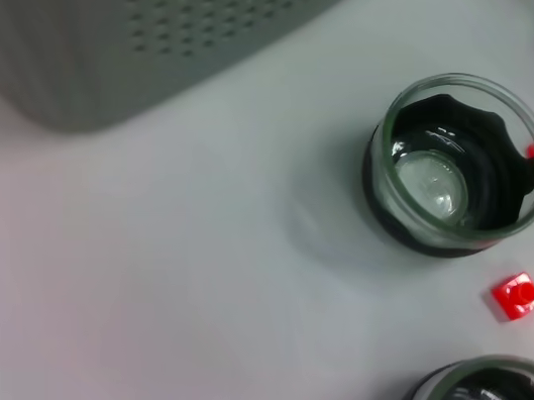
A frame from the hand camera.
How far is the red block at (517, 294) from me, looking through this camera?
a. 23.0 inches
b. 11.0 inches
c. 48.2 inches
b
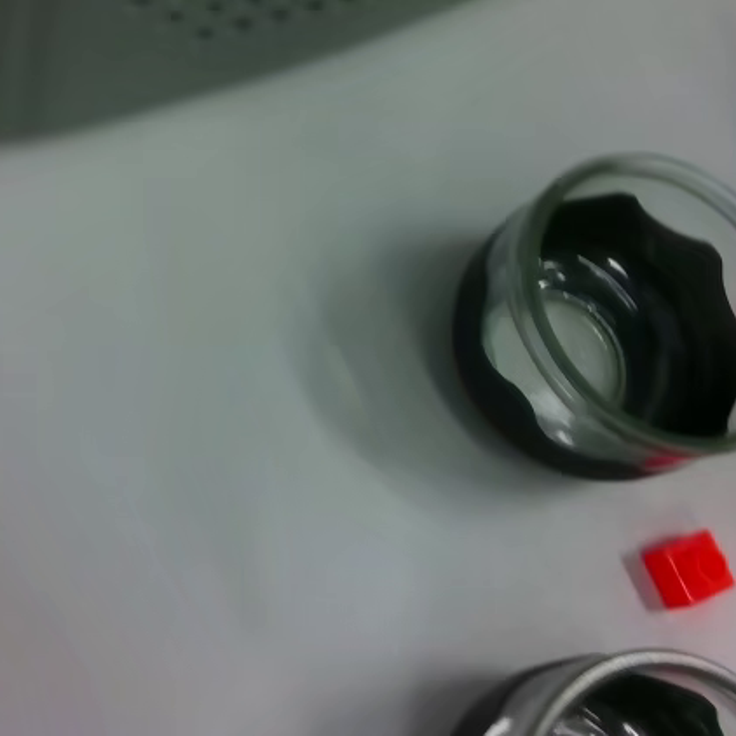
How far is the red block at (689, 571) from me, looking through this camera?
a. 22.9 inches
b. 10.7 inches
b
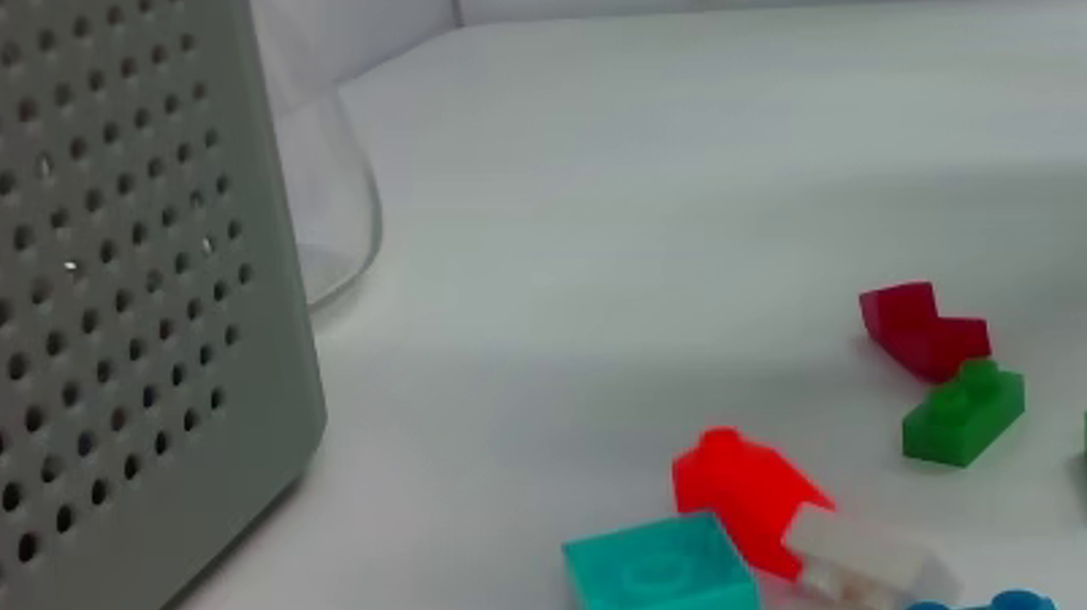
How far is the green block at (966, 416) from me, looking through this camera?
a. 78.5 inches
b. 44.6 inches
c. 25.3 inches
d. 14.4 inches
d
